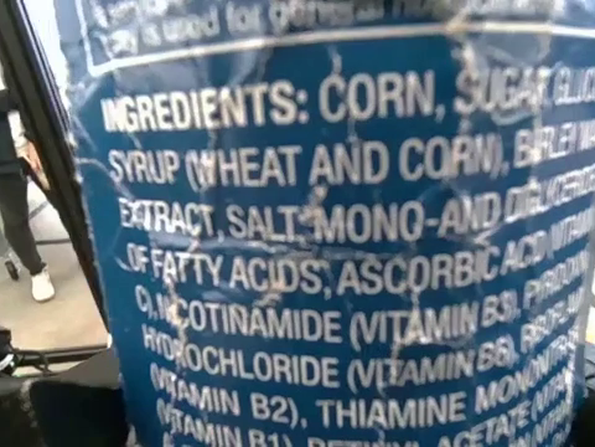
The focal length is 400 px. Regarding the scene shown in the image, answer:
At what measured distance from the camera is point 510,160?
49 millimetres

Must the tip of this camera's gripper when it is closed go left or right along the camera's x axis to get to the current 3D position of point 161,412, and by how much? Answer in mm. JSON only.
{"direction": "left", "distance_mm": 31}

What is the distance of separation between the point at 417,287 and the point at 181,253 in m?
0.03

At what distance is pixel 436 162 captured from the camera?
0.05 metres

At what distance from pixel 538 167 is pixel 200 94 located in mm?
43

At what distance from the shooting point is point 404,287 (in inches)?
1.95

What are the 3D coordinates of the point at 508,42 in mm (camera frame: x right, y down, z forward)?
(24, -21, 46)

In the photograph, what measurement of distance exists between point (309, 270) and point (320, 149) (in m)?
0.01

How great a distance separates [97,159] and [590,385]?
7.8 cm

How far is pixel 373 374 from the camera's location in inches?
2.01

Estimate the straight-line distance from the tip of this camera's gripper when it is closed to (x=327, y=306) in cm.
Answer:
6.0

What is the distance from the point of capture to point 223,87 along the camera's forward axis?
4.7 cm

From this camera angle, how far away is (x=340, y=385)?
2.03 inches

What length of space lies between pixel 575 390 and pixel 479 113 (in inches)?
1.69

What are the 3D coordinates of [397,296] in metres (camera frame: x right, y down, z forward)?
(0.012, 0.009, 0.050)

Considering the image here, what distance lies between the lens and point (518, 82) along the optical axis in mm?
47

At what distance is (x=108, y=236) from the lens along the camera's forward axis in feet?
0.19

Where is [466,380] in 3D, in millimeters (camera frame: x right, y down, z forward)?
(22, 21, 52)

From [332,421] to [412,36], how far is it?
1.88 inches

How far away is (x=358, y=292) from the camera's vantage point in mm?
49

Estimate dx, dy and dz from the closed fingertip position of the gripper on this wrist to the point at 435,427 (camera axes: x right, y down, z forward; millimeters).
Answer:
(6, 8, -57)
